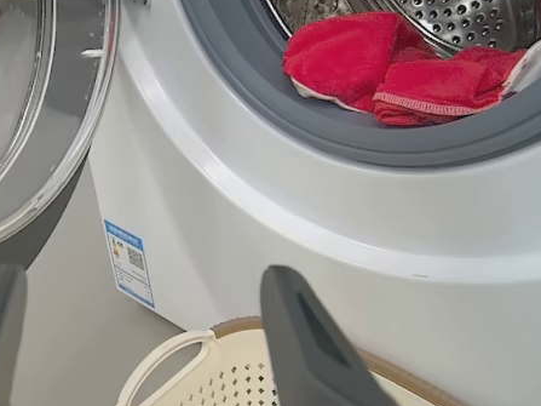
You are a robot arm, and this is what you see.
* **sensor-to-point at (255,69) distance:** 48.8 cm
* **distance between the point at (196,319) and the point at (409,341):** 26.0 cm
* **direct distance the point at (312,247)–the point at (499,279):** 13.8 cm
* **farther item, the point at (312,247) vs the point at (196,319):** the point at (196,319)
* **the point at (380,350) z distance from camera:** 51.3 cm
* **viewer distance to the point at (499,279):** 42.4 cm
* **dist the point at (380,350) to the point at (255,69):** 25.0 cm
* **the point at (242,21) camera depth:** 51.4 cm
